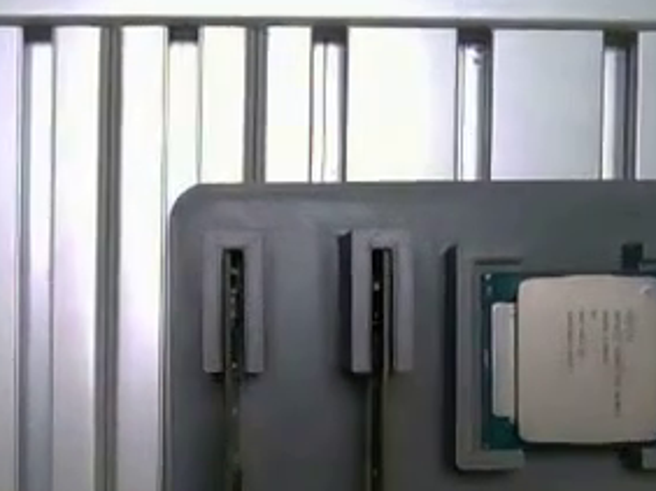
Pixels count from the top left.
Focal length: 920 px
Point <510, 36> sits 26.9 cm from the camera.
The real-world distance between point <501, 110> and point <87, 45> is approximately 11.5 cm.
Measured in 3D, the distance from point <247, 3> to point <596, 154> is 10.4 cm.
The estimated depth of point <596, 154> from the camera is 26.7 cm.
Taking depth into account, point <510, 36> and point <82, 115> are 12.0 cm apart.
